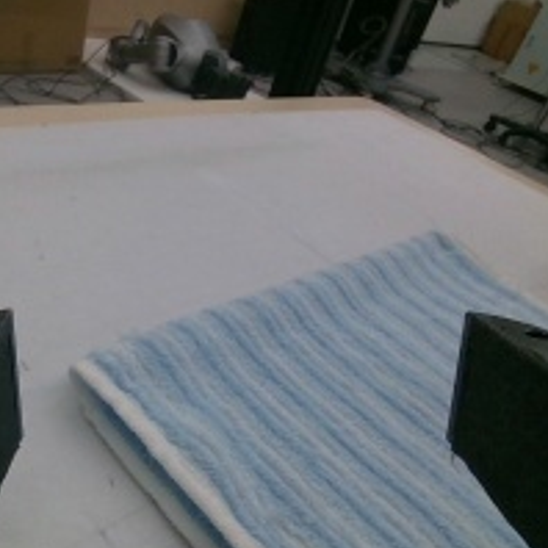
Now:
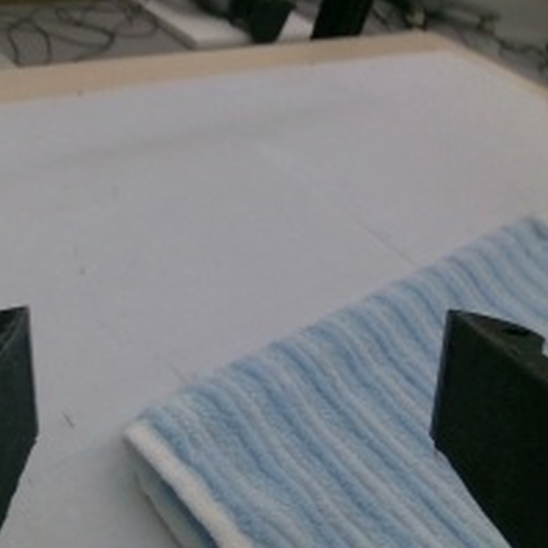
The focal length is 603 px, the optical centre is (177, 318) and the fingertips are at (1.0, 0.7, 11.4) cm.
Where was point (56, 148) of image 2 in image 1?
[21, 165]
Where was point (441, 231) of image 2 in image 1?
[356, 238]
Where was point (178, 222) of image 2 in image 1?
[126, 223]
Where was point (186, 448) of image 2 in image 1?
[124, 379]
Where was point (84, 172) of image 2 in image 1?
[45, 184]
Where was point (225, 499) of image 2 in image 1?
[156, 417]
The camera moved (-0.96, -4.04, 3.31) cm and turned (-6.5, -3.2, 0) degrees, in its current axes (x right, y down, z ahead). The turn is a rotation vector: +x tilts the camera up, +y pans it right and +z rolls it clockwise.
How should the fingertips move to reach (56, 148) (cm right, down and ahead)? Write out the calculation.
Match in image 1: (21, 165)
Lens distortion: small
With the camera's turn undone = (21, 165) rotated by (6.5, 3.2, 0) degrees = (52, 92)
Parallax in y = 92 - 148 = -56 px
Pixels from centre = 92 - 318 = -226 px
Depth = (focal length * move down - pixels from centre * move ahead) / parallax = (603 * (-4.04) - (-226) * 3.31) / (-56) = (-2436.12 - (-748.06)) / (-56) = -1688.06 / (-56) = 30.1 cm
Right of the camera = (x - centre x) * depth / focal length = (56 - 177) * 30.1 / 603 = -6.0 cm
Down from the camera = (y - centre y) * depth / focal length = (148 - 318) * 30.1 / 603 = -8.5 cm
From the fingertips = (right, down, depth) - fingertips = (-6.0, -8.5, 30.1) - (1.0, 0.7, 11.4) = (-7.0, -9.2, 18.7) cm
Between the fingers? no
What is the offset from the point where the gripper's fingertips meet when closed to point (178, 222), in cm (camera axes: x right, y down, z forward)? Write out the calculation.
Match in image 1: (126, 223)
Lens distortion: small
With the camera's turn undone = (126, 223) rotated by (6.5, 3.2, 0) degrees = (159, 152)
Parallax in y = 152 - 222 = -70 px
Pixels from centre = 152 - 318 = -166 px
Depth = (focal length * move down - pixels from centre * move ahead) / parallax = (603 * (-4.04) - (-166) * 3.31) / (-70) = (-2436.12 - (-549.46)) / (-70) = -1886.66 / (-70) = 27.0 cm
Right of the camera = (x - centre x) * depth / focal length = (178 - 177) * 27.0 / 603 = 0.0 cm
Down from the camera = (y - centre y) * depth / focal length = (222 - 318) * 27.0 / 603 = -4.3 cm
From the fingertips = (right, down, depth) - fingertips = (0.0, -4.3, 27.0) - (1.0, 0.7, 11.4) = (-1.0, -5.0, 15.6) cm
Between the fingers? no
